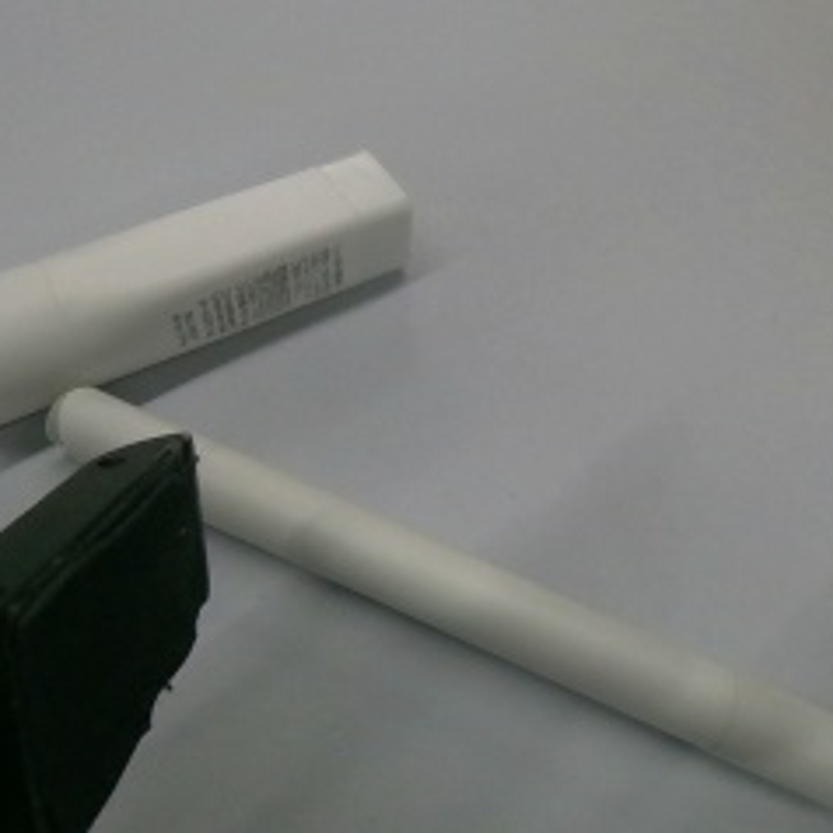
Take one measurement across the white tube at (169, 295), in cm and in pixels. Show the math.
Real size ≈ 2.4 cm
Edge pixels: (146, 226), (188, 352)
Size in the image = √((188 − 146)² + (352 − 226)²) = 133 px
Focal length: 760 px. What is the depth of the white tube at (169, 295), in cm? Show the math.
Distance = focal length × real size ÷ size in the image = 760 × 2.4 ÷ 133 = 13.7 cm
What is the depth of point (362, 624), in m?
0.124
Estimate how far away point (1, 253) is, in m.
0.160
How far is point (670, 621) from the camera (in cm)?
12.9
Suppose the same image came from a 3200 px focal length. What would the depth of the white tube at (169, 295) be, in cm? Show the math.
Distance = focal length × real size ÷ size in the image = 3200 × 2.4 ÷ 133 = 57.7 cm
